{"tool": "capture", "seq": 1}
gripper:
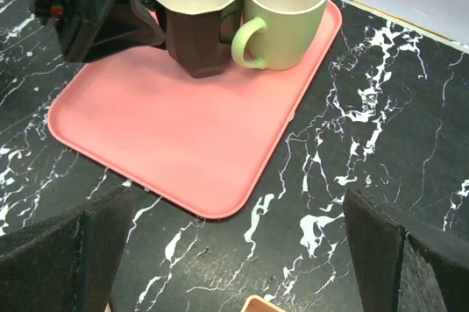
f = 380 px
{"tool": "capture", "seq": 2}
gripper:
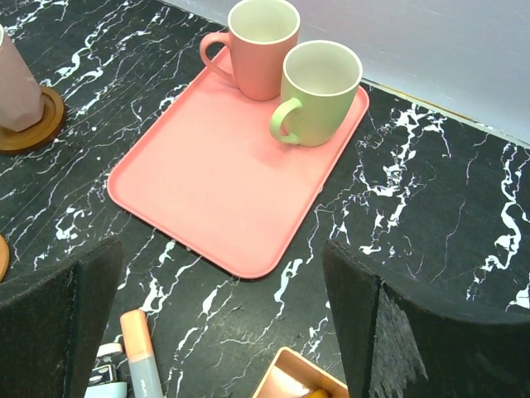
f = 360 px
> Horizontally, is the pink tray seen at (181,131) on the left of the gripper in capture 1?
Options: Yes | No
Yes
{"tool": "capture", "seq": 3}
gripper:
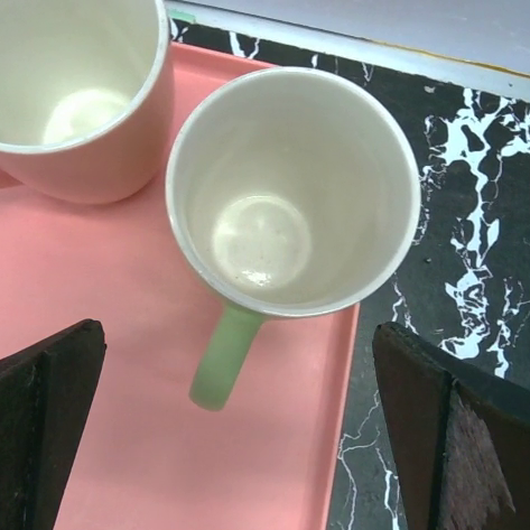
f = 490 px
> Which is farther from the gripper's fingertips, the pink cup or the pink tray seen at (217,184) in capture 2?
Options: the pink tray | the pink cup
the pink cup
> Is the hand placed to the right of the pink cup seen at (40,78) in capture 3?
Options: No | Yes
Yes
